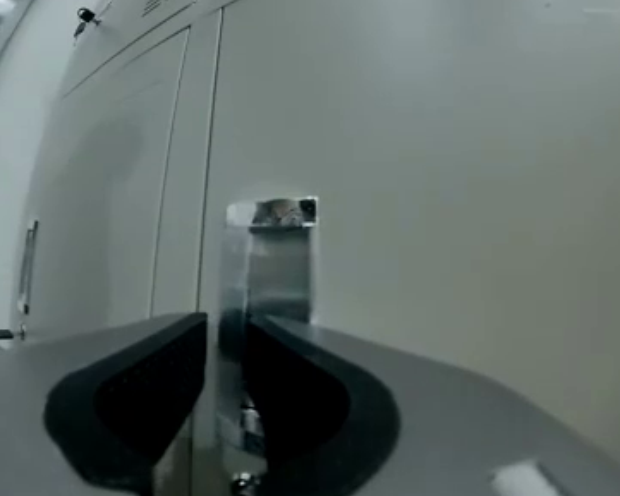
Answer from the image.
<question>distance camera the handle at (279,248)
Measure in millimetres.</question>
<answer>The distance between the lens and the handle at (279,248) is 108 mm.</answer>
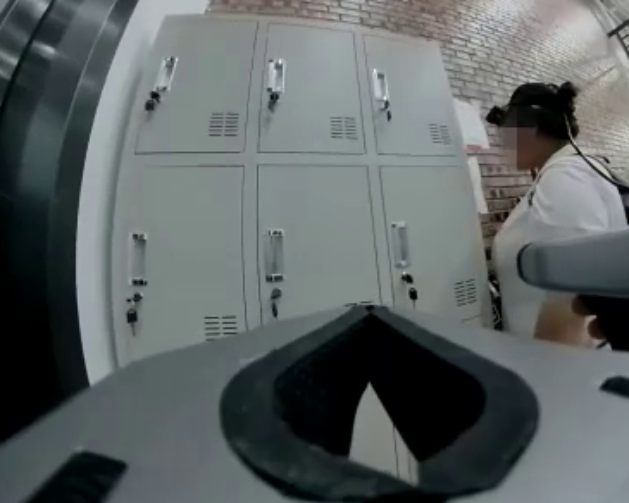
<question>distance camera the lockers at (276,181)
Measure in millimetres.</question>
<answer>The distance between the lens and the lockers at (276,181) is 564 mm.</answer>
